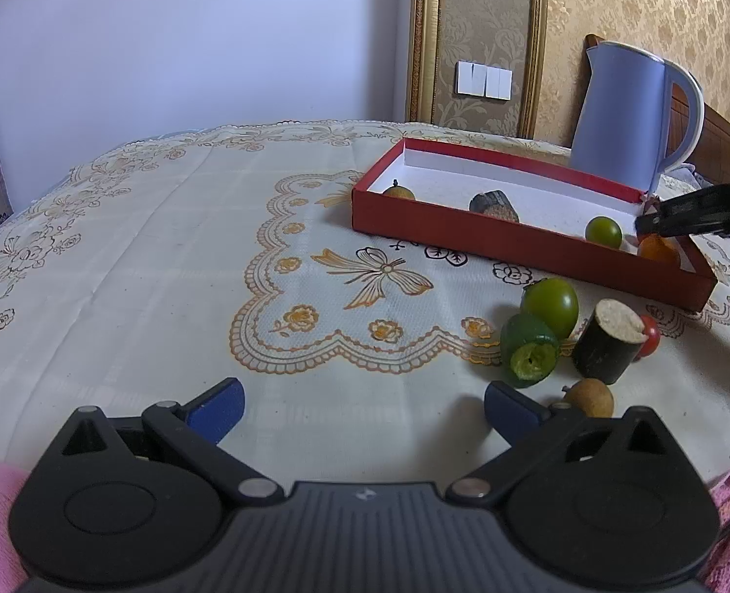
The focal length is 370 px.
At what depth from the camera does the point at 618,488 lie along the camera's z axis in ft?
0.165

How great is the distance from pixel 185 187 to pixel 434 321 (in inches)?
12.30

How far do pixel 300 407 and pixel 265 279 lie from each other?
0.325ft

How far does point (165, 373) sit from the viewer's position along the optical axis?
6.20 inches

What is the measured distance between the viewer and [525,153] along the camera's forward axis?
536mm

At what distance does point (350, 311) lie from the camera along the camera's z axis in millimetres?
200

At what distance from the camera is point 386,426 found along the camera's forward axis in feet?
0.470

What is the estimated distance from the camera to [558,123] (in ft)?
3.114

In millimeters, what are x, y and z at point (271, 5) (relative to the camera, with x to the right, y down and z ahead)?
(-228, -709, 657)

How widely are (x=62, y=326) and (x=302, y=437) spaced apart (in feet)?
0.587

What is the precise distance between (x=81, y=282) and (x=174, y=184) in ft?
0.632

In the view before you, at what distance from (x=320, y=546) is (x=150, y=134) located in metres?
1.011

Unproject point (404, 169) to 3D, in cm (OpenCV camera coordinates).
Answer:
(4.4, -14.3, 39.1)

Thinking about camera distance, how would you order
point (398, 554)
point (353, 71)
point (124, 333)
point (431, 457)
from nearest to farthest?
point (398, 554)
point (431, 457)
point (124, 333)
point (353, 71)

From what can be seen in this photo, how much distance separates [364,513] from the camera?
0.180 ft

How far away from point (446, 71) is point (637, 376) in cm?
86.7

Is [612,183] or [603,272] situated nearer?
[603,272]

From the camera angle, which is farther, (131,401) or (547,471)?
(131,401)

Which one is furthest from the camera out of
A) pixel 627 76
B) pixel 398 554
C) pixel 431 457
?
pixel 627 76

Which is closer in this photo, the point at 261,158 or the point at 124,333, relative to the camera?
the point at 124,333

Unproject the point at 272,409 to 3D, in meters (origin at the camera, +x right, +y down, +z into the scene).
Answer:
(-0.040, 0.048, 0.147)

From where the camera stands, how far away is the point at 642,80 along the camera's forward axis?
31.7 centimetres

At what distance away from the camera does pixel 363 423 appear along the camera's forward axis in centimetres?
14.4
